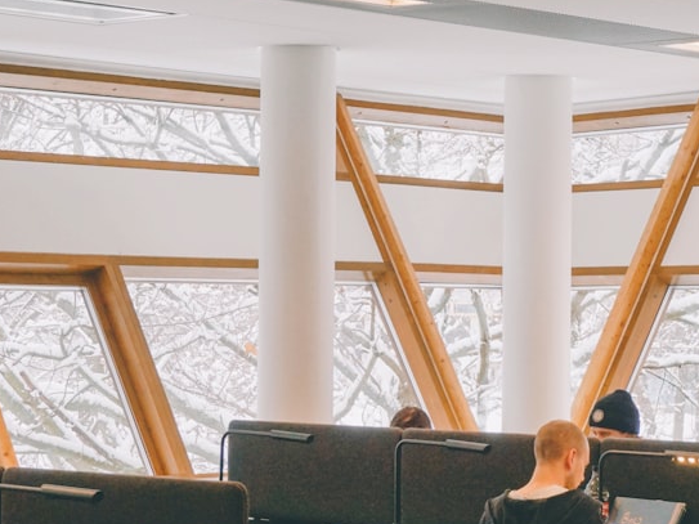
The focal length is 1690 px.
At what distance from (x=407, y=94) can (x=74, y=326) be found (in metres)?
2.61

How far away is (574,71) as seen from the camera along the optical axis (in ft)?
31.8

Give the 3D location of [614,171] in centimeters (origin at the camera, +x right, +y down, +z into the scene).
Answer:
(174, -59, 1107)

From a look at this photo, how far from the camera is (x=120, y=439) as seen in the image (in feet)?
32.2

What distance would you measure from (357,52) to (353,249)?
1578 millimetres

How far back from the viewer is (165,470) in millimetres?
9687

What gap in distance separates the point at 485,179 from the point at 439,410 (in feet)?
5.34

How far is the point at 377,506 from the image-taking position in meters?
6.90

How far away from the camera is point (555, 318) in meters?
9.70

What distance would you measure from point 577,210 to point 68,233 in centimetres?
345

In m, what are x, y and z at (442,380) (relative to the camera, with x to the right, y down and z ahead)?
(0.58, 0.74, 10.57)

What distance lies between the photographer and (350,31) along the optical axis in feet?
27.8

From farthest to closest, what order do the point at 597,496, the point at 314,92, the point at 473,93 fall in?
the point at 473,93 > the point at 314,92 > the point at 597,496

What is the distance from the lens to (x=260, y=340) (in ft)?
29.0

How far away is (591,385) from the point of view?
10609 mm

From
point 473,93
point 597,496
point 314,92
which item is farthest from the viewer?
point 473,93

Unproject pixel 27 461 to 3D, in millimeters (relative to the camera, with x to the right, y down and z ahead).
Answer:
(-1797, 1115, 9558)

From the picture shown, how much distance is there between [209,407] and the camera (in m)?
10.1

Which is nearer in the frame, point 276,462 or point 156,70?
point 276,462

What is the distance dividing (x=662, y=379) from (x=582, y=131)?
175cm

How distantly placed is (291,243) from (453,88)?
211 centimetres

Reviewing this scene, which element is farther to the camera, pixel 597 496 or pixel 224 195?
pixel 224 195

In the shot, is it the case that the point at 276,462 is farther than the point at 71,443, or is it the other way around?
the point at 71,443
